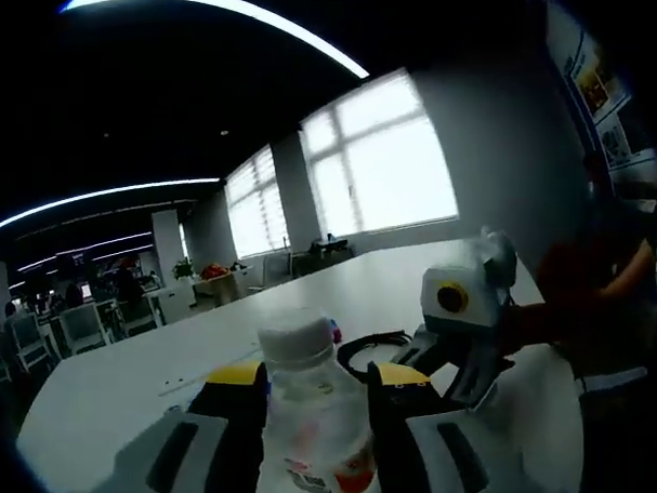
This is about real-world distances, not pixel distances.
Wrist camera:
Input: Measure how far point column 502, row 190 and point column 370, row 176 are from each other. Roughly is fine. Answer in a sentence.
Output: distance from point column 502, row 190 to point column 370, row 176 is roughly 5 feet
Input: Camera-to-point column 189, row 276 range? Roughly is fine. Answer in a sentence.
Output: The range from the camera to point column 189, row 276 is 10 feet.
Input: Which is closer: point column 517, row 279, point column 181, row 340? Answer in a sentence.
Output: In the depth comparison of point column 517, row 279 and point column 181, row 340, the closer one is point column 517, row 279.
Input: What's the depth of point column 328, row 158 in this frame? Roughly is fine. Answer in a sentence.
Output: The range from the camera to point column 328, row 158 is 9 feet.
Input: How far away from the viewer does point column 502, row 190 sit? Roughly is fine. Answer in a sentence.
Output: Seen from the camera, point column 502, row 190 lies at a depth of 5 feet.
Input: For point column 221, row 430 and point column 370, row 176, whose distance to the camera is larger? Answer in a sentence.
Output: Of point column 221, row 430 and point column 370, row 176, the more distant from the viewpoint is point column 370, row 176.
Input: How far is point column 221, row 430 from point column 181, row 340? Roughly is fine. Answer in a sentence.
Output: The distance of point column 221, row 430 from point column 181, row 340 is about 2 feet.
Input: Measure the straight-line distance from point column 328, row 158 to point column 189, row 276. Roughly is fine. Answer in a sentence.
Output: In the real scene, point column 328, row 158 and point column 189, row 276 are separated by 9 feet, point to point.
